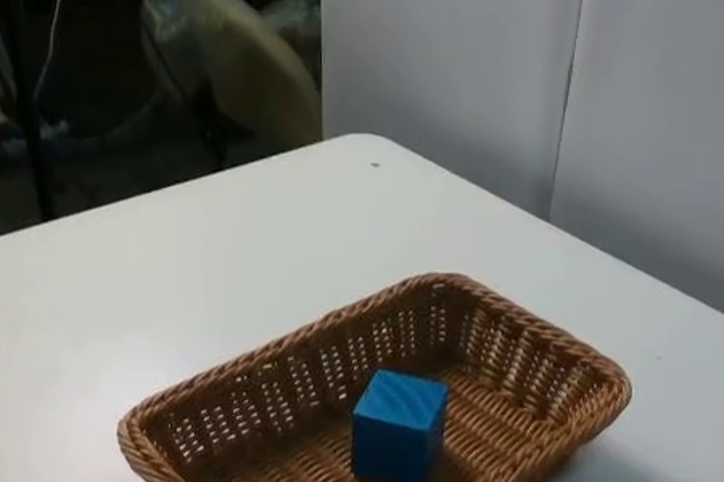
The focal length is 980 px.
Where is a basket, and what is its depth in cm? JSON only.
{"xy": [240, 444], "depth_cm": 65.3}
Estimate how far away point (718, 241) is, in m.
0.860
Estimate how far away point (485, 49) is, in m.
1.005
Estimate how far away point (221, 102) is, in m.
2.203
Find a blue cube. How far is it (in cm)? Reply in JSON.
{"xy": [401, 410], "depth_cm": 60.8}
